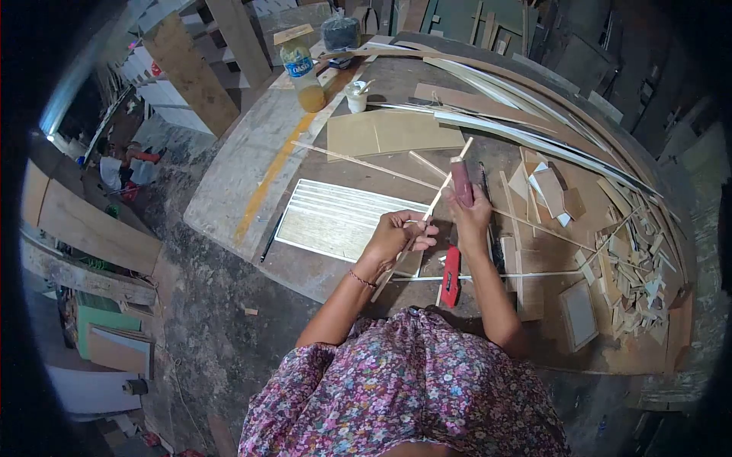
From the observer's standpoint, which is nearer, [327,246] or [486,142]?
[327,246]

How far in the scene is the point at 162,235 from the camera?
5.904 ft

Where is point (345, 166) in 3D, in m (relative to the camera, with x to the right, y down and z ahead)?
(-0.086, -0.179, 0.574)

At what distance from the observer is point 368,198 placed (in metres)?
0.545

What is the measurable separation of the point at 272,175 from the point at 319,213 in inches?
10.12

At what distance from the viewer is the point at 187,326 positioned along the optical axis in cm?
141.0

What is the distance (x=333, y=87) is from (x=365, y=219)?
24.10 inches

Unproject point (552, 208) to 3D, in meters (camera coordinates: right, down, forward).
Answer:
(0.441, -0.071, 0.474)

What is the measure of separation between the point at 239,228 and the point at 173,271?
73.76 inches

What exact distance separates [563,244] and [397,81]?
0.737 metres

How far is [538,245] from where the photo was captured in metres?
0.480

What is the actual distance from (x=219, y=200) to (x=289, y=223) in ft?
1.173

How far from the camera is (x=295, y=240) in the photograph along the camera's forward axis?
51.8 cm

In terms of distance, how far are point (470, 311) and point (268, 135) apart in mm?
825

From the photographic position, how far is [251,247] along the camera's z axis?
58.4cm

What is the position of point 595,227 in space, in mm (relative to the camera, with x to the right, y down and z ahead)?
(682, -27, 501)

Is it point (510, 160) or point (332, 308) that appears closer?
point (332, 308)

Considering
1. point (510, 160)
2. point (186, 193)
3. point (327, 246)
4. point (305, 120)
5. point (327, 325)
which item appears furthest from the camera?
point (186, 193)

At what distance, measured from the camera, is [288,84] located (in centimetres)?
79.5

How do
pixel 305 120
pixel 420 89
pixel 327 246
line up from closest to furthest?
pixel 327 246 → pixel 420 89 → pixel 305 120

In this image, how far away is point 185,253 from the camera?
1.604m

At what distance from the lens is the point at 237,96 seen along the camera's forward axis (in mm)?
2173

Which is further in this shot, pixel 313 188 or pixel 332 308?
pixel 313 188
